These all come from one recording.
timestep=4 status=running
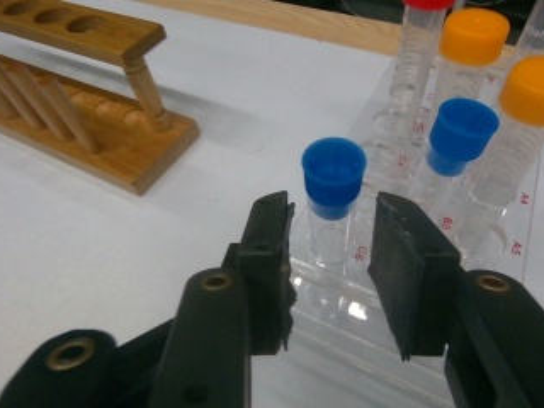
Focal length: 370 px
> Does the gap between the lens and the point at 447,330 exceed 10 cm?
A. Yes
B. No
B
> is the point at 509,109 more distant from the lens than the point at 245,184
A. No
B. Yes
A
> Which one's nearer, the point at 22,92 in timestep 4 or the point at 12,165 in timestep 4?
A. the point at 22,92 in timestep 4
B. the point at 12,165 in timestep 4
A
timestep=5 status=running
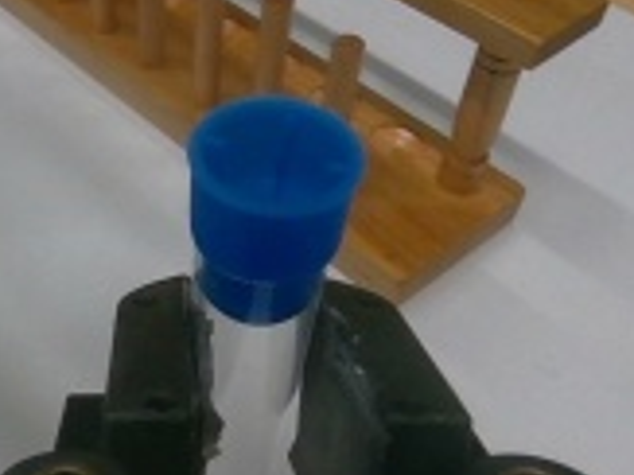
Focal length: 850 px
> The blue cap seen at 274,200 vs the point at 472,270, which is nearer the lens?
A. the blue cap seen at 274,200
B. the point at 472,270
A
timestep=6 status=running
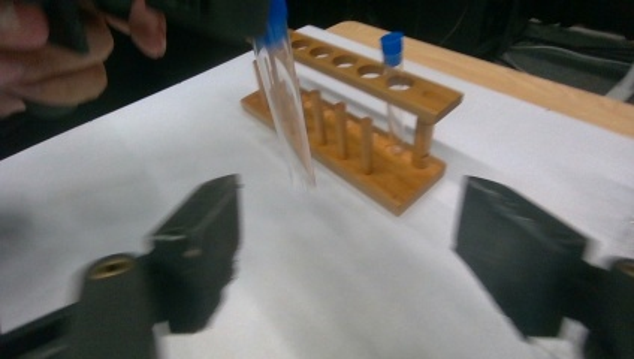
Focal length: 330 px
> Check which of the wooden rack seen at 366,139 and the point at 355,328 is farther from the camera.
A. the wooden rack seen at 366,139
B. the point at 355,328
A
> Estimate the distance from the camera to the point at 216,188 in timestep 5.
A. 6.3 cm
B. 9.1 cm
A
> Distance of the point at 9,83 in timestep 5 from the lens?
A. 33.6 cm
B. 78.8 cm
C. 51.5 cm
A
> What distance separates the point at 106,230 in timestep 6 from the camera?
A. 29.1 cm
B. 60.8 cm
A
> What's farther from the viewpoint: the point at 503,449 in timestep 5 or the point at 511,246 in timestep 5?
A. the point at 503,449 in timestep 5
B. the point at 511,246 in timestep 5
B
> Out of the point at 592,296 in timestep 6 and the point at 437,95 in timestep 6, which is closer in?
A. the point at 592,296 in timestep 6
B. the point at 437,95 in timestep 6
A
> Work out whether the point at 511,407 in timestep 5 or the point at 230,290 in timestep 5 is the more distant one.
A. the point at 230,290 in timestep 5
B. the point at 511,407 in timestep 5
B
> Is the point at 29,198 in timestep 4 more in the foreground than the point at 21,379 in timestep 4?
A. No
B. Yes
A
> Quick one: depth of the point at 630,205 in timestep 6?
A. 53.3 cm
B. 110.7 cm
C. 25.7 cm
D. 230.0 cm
C
